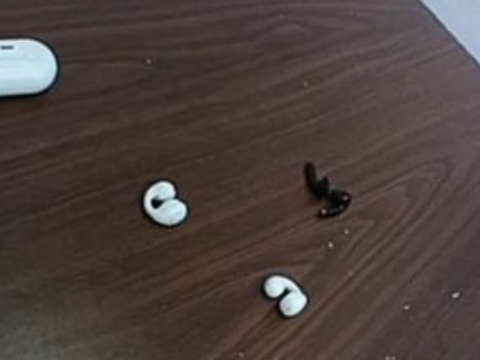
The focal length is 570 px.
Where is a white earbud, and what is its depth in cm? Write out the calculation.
Position in the image: (164, 208)
Edge pixels: (150, 185), (175, 223)
Size in the image = sqrt((175 - 150)^2 + (223 - 185)^2) = 45 px
Real size ≈ 2.9 cm
Depth = focal length * real size / size in the image = 570 * 2.9 / 45 = 36.7 cm
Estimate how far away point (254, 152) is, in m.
0.417
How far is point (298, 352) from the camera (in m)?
0.328
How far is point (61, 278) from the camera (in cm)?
29.5
